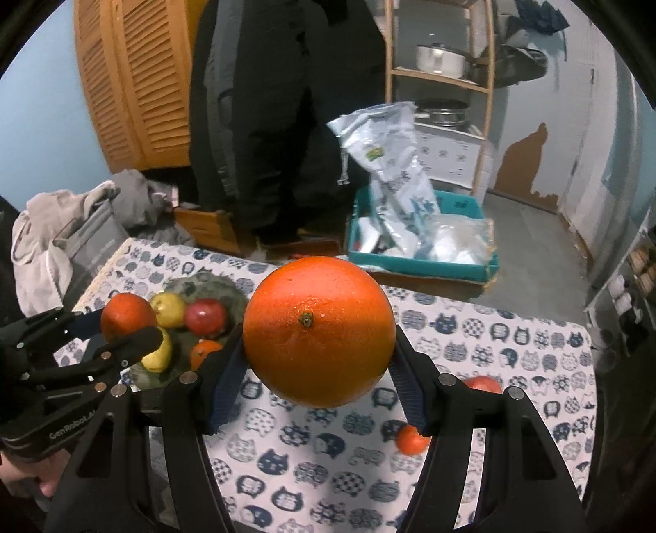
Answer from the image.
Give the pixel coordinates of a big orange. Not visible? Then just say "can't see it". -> x=319, y=337
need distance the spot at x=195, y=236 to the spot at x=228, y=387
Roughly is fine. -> 106 cm
